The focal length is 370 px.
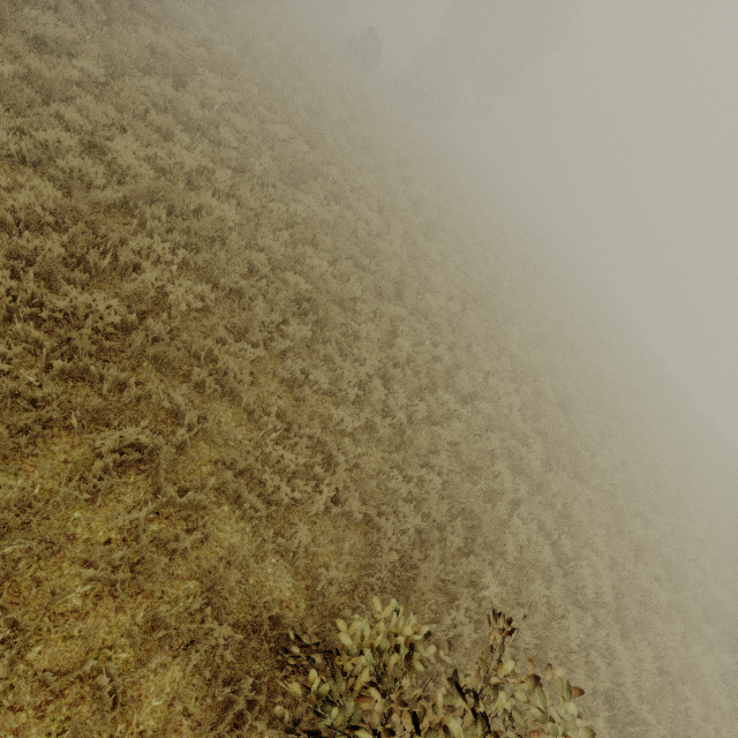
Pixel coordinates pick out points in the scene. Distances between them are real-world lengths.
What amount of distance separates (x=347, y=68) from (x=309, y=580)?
3338 cm

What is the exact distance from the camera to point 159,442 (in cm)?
430

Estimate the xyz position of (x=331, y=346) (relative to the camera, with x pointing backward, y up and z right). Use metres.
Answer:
(-7.54, 0.46, -0.77)

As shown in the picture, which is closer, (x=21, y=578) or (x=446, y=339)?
(x=21, y=578)

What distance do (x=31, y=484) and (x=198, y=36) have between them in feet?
51.3

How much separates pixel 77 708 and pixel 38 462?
2.22m

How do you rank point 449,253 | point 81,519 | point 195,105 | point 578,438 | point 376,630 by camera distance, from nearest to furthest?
1. point 376,630
2. point 81,519
3. point 195,105
4. point 578,438
5. point 449,253

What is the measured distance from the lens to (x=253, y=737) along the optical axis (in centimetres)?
358

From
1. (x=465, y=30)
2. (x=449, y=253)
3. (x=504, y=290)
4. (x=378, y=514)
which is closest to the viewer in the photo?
(x=378, y=514)

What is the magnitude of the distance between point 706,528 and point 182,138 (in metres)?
20.4

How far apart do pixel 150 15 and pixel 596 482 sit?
19393 millimetres

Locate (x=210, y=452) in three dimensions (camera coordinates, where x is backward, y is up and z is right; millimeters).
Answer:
(-4957, -1123, -2130)

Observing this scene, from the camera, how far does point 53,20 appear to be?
7672 millimetres

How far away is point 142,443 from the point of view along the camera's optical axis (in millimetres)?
4316

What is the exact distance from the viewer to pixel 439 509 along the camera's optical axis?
6.38 metres

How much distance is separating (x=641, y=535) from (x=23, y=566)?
13.2 metres

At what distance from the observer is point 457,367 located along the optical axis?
32.9ft

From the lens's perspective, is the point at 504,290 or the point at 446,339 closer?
the point at 446,339

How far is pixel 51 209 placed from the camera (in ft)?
16.9

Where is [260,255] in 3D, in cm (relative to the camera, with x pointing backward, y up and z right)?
(-755, 232, -223)

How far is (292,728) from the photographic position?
2729 millimetres

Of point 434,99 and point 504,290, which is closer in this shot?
point 504,290
